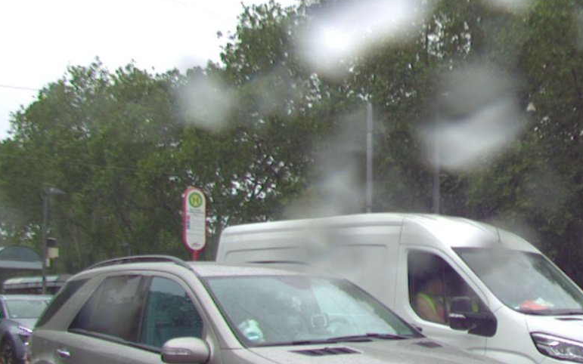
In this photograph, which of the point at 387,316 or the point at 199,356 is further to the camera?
the point at 387,316

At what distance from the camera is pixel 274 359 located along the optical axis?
4.02 metres

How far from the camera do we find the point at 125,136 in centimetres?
5580

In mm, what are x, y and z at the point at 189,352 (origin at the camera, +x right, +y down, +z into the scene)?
(-566, 944, 4401)

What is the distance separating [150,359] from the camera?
4.91 meters

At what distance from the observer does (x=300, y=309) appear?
5199 mm

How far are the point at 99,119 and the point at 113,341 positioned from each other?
63.4 m

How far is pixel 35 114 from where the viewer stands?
6809cm

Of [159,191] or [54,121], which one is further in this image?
[54,121]

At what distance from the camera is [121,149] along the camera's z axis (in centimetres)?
5610

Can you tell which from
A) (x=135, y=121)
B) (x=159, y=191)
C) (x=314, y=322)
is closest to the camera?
(x=314, y=322)

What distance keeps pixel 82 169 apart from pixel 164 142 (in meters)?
8.25

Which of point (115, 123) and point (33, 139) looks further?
point (33, 139)

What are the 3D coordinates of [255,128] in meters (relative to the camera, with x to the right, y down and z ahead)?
(-1.86, -2.94, 46.15)

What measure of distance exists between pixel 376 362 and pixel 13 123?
79.0 metres

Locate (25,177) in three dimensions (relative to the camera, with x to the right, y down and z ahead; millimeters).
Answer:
(-22220, 9, 71300)

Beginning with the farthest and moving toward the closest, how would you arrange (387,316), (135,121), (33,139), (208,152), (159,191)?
(33,139)
(159,191)
(135,121)
(208,152)
(387,316)

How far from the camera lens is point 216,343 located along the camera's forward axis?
14.5ft

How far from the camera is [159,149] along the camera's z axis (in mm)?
63849

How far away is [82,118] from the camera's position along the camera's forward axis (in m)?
69.5

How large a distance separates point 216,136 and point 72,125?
2636cm

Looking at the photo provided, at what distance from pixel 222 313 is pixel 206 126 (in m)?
42.8

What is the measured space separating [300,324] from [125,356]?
1.13 m
